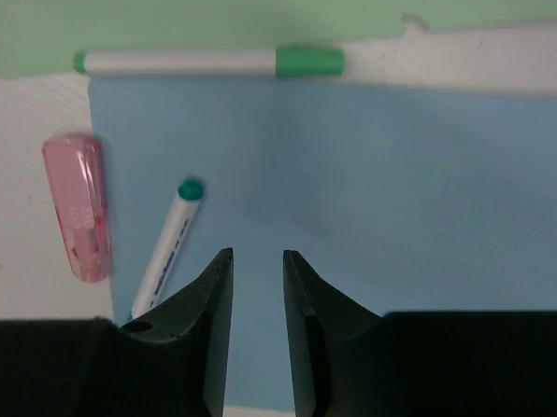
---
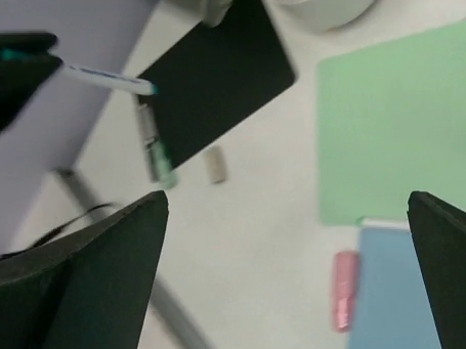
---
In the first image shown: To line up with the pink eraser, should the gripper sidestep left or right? left
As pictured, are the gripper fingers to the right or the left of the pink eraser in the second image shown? left
